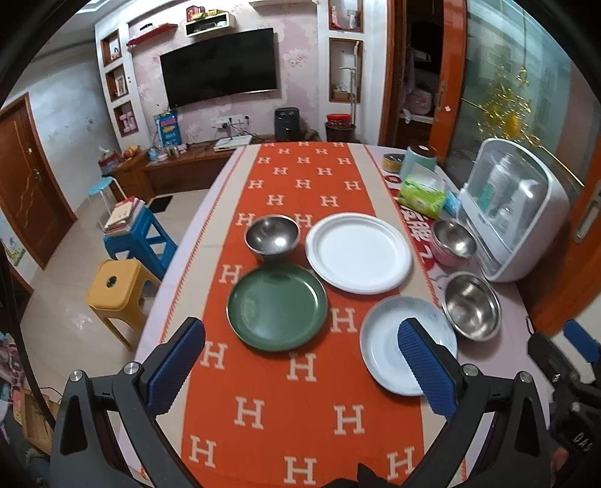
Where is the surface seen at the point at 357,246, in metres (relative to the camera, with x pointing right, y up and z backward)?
(0.127, 0.018, -0.500)

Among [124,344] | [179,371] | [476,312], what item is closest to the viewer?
[179,371]

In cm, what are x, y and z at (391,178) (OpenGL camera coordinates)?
(30.9, 25.3, -70.6)

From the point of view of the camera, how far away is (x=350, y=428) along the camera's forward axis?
0.857 feet

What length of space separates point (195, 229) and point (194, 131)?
201.2cm

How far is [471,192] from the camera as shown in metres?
0.466

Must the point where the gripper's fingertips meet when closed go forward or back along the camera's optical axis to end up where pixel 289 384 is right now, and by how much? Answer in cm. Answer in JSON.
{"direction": "forward", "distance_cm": 18.4}

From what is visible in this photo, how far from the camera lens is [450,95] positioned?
602 millimetres

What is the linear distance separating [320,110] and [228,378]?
81.96 inches

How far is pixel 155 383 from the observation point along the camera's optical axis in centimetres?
6.0

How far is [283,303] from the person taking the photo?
409 millimetres

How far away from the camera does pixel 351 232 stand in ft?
1.728

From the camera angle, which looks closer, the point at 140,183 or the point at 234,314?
the point at 234,314

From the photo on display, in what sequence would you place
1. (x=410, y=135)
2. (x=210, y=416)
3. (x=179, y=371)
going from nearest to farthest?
(x=179, y=371) < (x=210, y=416) < (x=410, y=135)

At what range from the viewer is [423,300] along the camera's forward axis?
0.367 metres

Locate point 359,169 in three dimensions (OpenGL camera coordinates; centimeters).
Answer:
(20.5, 29.0, -74.0)

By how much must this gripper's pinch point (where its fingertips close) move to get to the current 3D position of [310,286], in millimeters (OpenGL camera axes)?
(20, -24, -295)

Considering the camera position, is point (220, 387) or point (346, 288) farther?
point (346, 288)

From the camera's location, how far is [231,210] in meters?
0.606

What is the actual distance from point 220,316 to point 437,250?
45.4 centimetres

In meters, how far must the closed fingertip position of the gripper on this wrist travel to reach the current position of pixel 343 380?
0.254

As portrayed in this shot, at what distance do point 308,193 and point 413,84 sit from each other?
137.7cm

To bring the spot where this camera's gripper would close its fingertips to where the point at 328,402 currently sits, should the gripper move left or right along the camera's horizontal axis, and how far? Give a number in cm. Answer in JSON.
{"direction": "right", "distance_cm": 4.3}

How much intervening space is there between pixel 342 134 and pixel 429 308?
1.668 metres

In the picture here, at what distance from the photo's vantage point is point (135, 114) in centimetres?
162.7

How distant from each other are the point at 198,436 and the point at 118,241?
116.9 centimetres

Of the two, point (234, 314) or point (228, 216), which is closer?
point (234, 314)
